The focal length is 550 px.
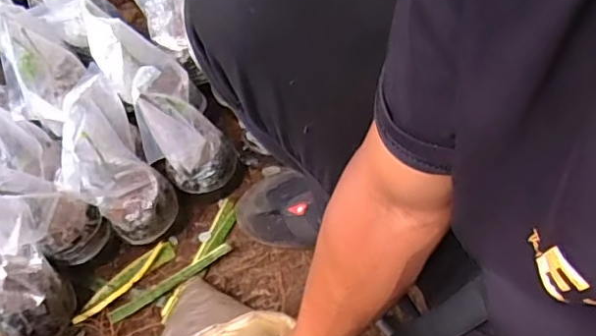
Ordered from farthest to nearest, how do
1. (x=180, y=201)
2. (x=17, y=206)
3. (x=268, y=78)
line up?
(x=180, y=201), (x=17, y=206), (x=268, y=78)

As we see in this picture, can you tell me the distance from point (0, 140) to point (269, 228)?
1.107ft

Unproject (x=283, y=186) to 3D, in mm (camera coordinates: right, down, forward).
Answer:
(-20, 25, 751)

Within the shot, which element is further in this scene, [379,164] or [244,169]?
[244,169]

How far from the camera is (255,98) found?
36.9 cm

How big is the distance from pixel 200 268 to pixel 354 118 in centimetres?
41.6

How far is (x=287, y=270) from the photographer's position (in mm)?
727

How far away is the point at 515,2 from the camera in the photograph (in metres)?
0.23

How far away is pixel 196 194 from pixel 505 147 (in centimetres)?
53.2

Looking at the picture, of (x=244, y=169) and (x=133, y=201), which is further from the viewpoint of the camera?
(x=244, y=169)

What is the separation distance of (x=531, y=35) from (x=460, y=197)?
123 mm

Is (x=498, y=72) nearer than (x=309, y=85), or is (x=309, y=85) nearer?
(x=498, y=72)

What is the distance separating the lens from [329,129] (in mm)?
389

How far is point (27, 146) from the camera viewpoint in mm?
677

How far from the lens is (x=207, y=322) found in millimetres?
631

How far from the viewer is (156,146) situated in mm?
600

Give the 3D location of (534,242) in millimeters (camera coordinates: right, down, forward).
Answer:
(131, 41, 307)

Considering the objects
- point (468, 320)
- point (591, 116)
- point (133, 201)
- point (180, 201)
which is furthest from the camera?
point (180, 201)

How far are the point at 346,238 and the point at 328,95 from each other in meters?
0.11

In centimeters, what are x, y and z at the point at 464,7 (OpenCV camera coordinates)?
(7.3, -7.1, 24.4)

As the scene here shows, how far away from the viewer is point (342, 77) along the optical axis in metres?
0.37

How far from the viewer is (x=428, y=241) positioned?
1.267ft

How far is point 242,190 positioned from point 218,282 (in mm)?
132
